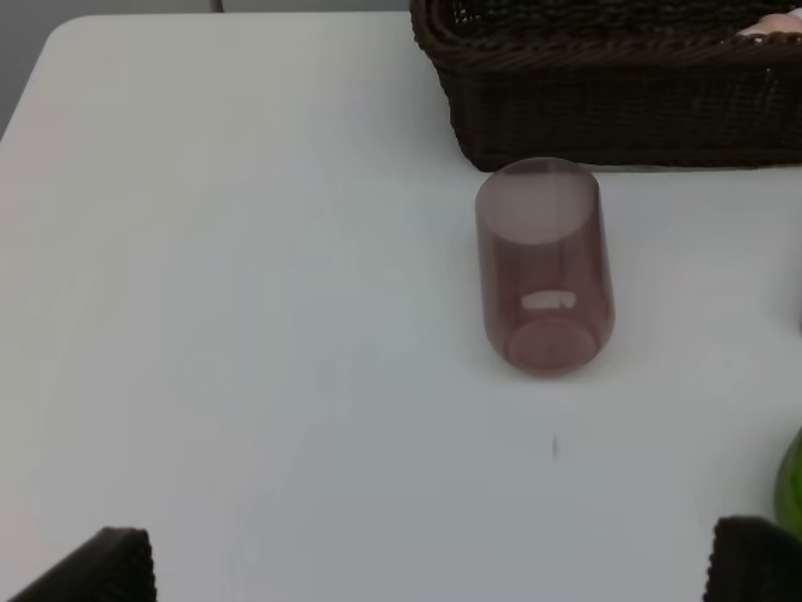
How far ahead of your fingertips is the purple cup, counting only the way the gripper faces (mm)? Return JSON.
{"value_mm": 277}
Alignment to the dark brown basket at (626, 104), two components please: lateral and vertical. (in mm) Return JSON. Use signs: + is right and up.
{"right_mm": 116, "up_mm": 13}
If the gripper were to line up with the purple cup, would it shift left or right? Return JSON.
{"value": "right"}
